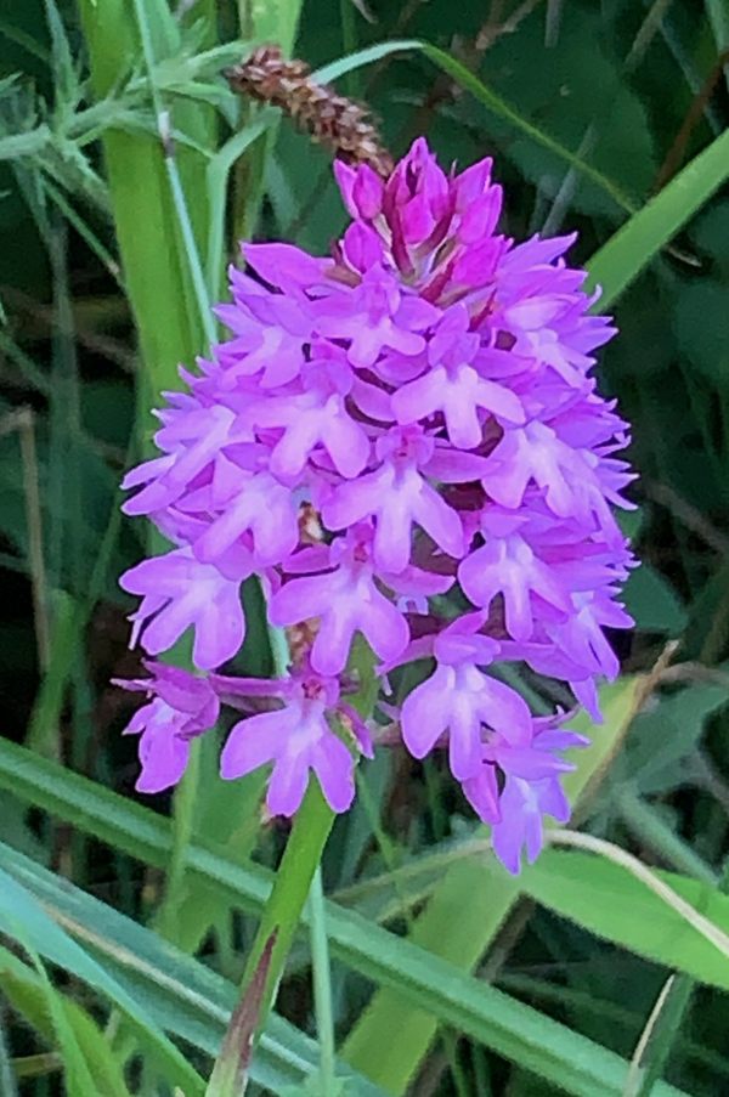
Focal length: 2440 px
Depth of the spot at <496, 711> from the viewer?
approx. 19.7 centimetres
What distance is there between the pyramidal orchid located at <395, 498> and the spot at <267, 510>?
approx. 1.0 centimetres
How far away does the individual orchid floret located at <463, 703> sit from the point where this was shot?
approx. 19.6 centimetres
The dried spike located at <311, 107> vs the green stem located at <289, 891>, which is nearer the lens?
the green stem
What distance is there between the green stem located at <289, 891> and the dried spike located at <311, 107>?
approx. 8.0 centimetres
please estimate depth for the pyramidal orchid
approx. 18.9 centimetres
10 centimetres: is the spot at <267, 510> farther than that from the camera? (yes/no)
yes
